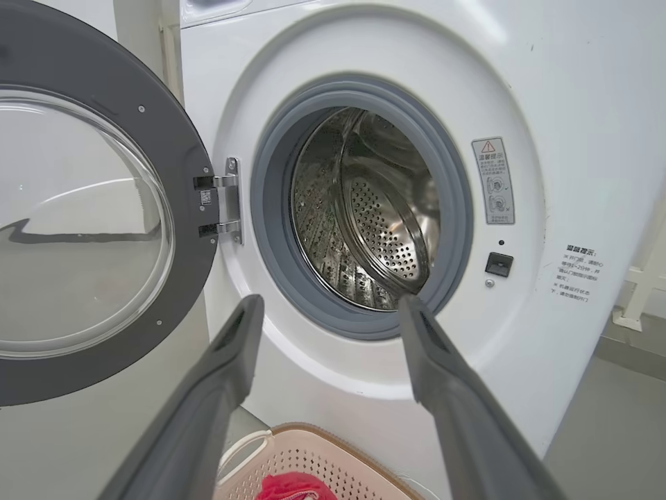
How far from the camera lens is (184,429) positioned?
0.06 meters

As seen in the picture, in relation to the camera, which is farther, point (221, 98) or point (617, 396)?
point (617, 396)

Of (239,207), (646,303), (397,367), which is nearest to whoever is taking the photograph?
(397,367)

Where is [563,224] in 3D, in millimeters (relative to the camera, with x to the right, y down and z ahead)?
(197, -22, 296)

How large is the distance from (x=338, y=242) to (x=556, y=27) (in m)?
0.58

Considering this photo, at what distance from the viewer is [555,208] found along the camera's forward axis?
0.971 feet

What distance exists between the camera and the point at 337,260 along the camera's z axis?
30.33 inches

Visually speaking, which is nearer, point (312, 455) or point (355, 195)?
point (312, 455)

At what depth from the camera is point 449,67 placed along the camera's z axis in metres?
0.32

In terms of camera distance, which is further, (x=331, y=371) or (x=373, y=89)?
(x=331, y=371)

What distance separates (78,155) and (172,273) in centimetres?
19.7

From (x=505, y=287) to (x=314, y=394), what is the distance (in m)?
0.34

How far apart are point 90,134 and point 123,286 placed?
197mm

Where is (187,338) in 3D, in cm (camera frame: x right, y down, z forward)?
(-41.1, 25.0, 93.7)

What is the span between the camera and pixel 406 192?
75.9 cm

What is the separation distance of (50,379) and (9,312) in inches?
4.56

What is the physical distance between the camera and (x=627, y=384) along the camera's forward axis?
87.2 cm

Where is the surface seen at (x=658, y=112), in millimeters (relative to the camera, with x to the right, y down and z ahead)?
(235, -99, 243)

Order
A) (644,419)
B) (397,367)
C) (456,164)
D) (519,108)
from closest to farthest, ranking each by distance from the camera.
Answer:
(519,108) → (456,164) → (397,367) → (644,419)

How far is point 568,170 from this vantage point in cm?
28.3

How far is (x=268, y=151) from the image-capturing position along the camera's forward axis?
1.599 ft

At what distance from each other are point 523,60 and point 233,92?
0.36 m

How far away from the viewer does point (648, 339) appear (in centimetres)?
94.1
